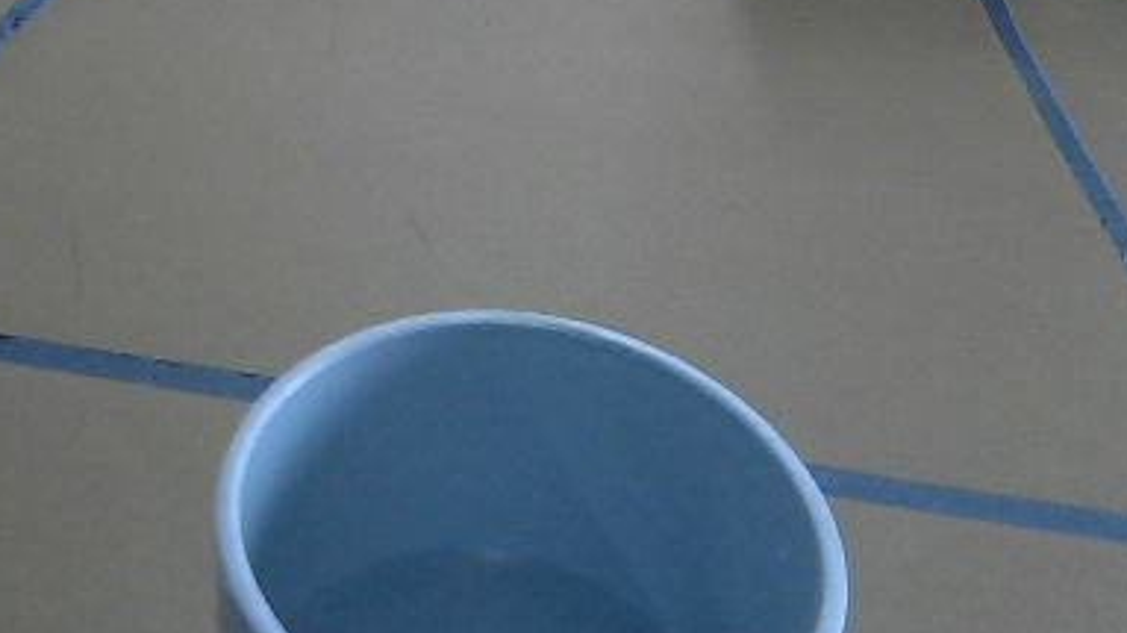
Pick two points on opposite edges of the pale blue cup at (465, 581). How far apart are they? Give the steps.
Actual size: about 7.5 cm
Edges: (222, 581), (845, 581)
Apparent size = 845 - 222 = 623 px
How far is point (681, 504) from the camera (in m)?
0.198
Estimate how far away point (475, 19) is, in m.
0.557
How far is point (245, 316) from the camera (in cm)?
36.9
